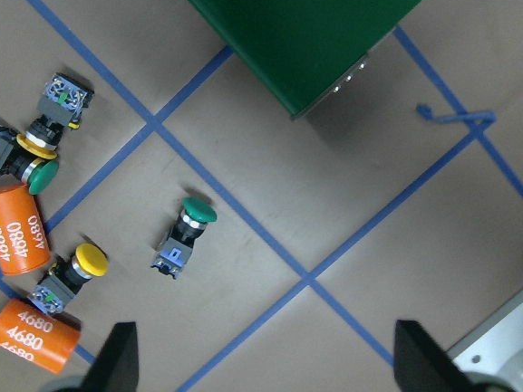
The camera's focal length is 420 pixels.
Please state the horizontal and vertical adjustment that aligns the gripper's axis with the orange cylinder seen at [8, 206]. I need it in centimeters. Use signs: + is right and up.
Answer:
[-22.2, 0.5]
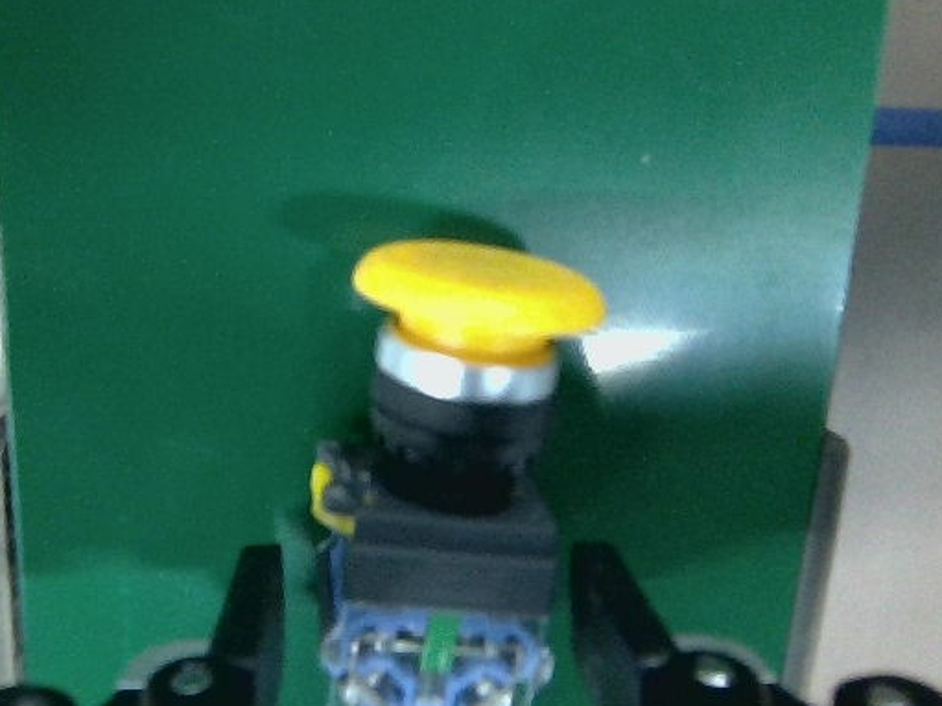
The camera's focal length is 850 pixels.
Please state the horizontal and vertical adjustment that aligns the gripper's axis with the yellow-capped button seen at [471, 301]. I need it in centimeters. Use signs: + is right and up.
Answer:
[0.3, 5.7]
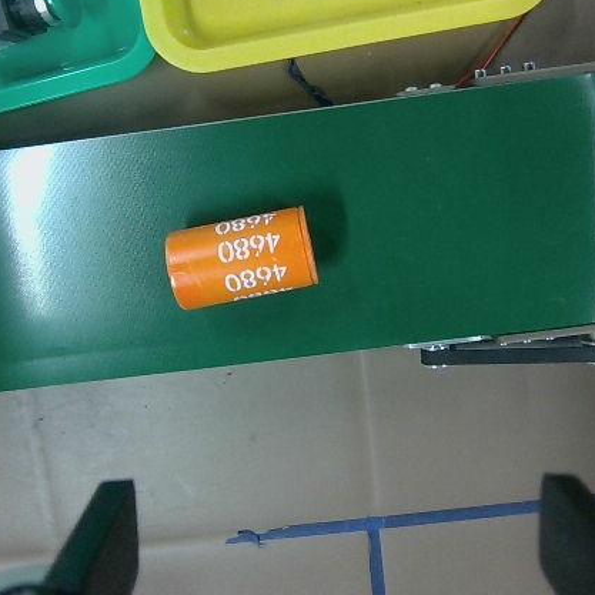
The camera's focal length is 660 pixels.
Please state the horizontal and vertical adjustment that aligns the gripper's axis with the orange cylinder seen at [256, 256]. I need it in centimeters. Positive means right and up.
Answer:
[-2.9, 3.7]
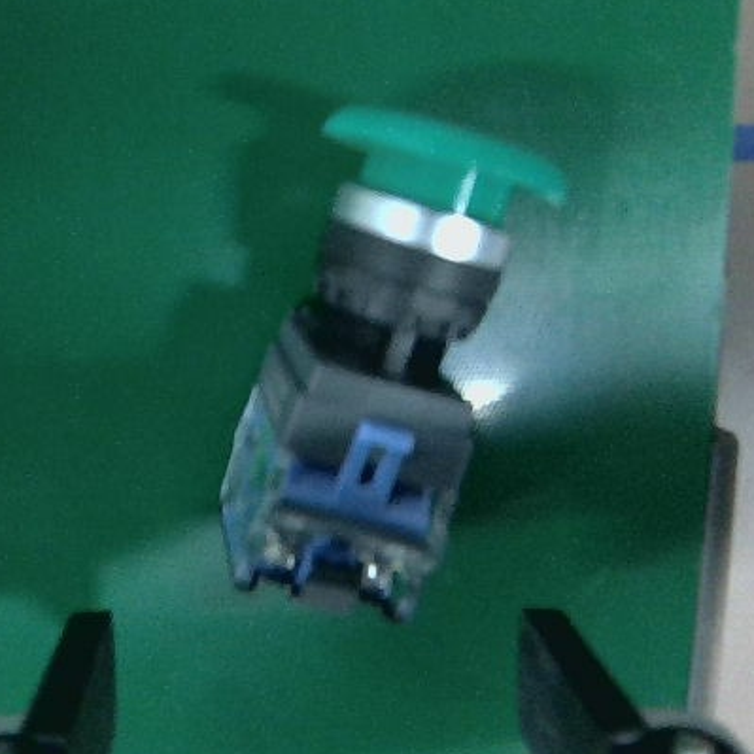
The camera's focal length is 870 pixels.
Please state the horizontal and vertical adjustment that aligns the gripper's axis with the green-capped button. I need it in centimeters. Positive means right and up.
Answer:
[1.6, 8.4]
